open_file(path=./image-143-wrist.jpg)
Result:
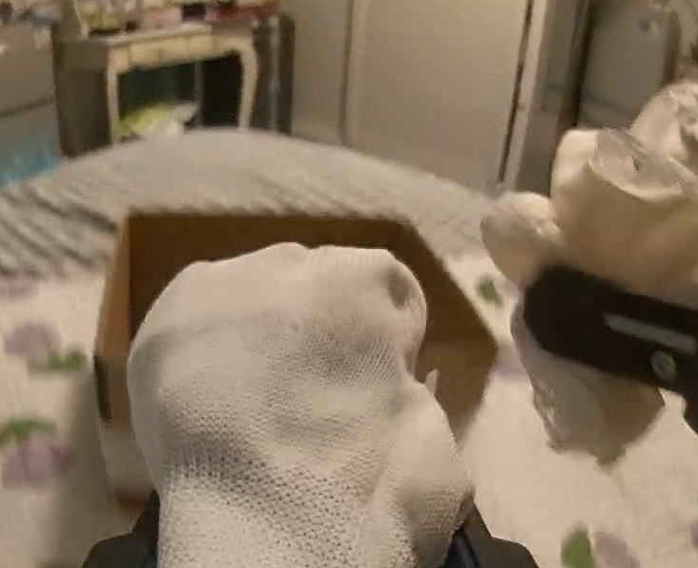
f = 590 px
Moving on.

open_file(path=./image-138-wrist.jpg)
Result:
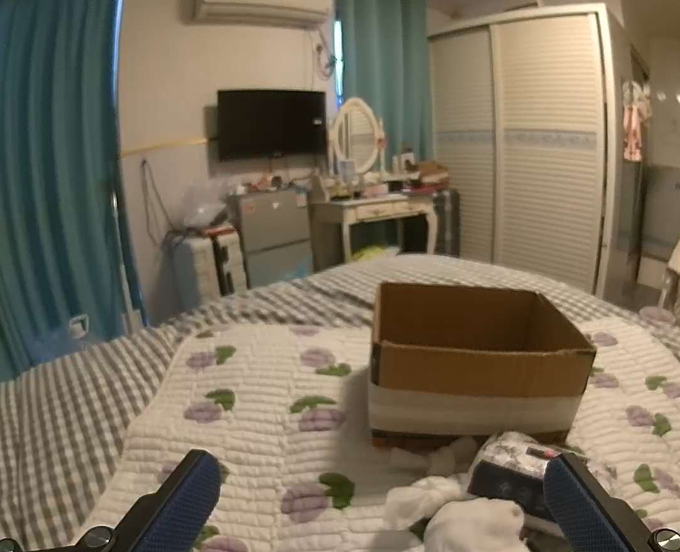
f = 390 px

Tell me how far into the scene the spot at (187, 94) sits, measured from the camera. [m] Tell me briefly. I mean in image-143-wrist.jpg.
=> Around 2.54 m.
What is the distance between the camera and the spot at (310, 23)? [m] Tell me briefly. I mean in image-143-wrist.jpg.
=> It's 2.66 m away.
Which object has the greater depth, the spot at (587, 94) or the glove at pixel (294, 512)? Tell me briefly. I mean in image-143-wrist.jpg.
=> It's the spot at (587, 94).
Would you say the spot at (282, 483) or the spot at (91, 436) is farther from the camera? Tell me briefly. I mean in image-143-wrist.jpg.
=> It would be the spot at (91, 436).
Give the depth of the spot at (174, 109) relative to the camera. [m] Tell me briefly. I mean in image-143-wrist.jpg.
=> It's roughly 2.36 m from the lens.
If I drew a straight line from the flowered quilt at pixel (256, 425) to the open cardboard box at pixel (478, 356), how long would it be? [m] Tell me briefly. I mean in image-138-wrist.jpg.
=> Approximately 0.24 m.
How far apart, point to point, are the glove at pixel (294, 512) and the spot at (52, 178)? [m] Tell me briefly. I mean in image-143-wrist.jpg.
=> About 0.72 m.
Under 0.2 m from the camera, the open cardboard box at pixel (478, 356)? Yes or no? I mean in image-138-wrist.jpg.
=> No
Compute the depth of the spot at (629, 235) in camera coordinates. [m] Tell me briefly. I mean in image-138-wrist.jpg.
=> 2.28 m or so.
